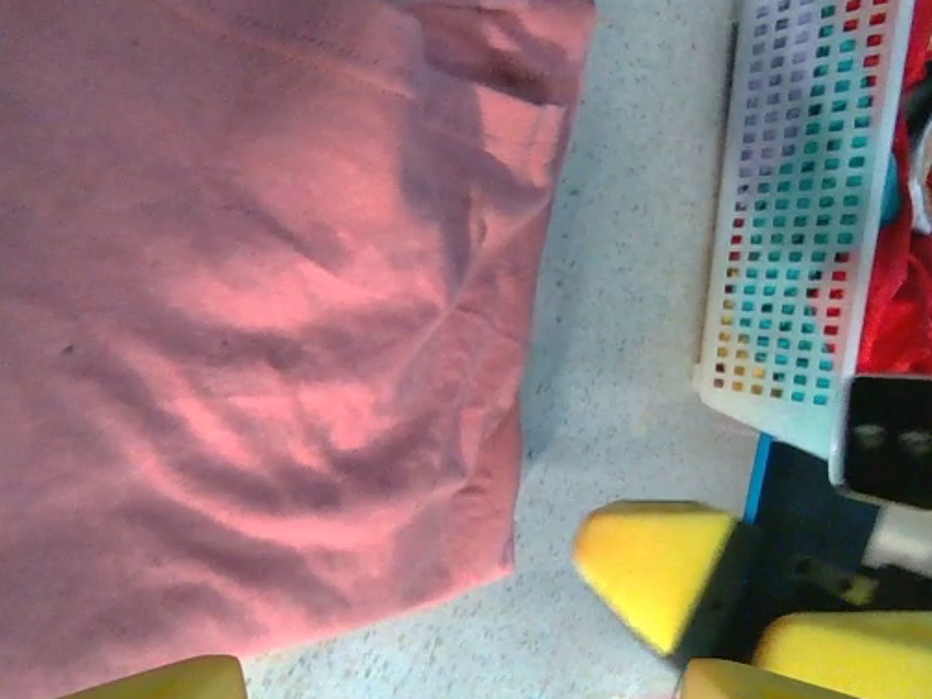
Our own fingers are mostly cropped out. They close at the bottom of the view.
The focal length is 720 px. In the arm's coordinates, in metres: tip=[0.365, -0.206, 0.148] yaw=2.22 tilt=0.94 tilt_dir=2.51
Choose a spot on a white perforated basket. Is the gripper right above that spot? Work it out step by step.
White perforated basket: at (794, 195)
Where the gripper would land: (52, 507)
Error right in the picture ≈ 0.414 m
Error up in the picture ≈ 0.092 m
Picture right, in the arm's axes = (cos(yaw), sin(yaw)) = (cos(2.22), sin(2.22)) = (-0.605, 0.797)
Picture up, in the arm's axes = (-sin(yaw), cos(yaw)) = (-0.797, -0.605)
Move = error right × picture right + error up × picture up = 0.414 × (-0.605, 0.797) + 0.092 × (-0.797, -0.605) = (-0.324, 0.274) m
New position = tip + move = (0.365, -0.206) + (-0.324, 0.274) = (0.041, 0.068) m
Length of the move = √((-0.324)² + 0.274²) = 0.424 m
Lined up (within 0.02 m)? 0.424 ≥ 0.02, so no
